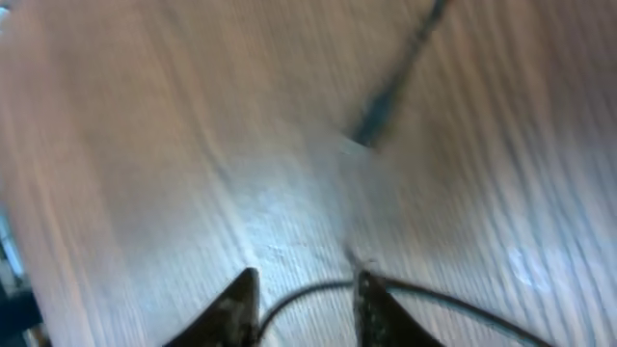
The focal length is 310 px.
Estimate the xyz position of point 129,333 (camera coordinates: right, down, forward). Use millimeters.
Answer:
(-147, 131, 254)

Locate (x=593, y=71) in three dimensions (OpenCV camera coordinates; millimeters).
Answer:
(109, -39, 119)

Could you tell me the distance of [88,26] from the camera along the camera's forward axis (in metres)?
0.223

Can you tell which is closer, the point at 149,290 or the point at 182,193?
the point at 182,193

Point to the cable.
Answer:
(308, 287)

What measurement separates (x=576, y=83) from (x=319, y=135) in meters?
0.110

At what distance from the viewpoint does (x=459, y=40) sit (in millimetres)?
135

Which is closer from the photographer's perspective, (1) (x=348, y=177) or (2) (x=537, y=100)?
(2) (x=537, y=100)

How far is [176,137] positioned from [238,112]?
0.051 metres

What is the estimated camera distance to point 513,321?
0.141 m

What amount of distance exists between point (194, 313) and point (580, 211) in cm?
23.0

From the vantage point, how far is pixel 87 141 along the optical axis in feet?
0.789

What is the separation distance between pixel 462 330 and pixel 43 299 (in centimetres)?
36.4

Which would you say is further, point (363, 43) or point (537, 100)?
point (363, 43)

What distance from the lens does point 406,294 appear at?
0.522 feet

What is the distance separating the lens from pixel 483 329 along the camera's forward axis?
0.146 metres

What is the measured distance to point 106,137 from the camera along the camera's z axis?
23.1 cm

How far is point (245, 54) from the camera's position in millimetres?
176
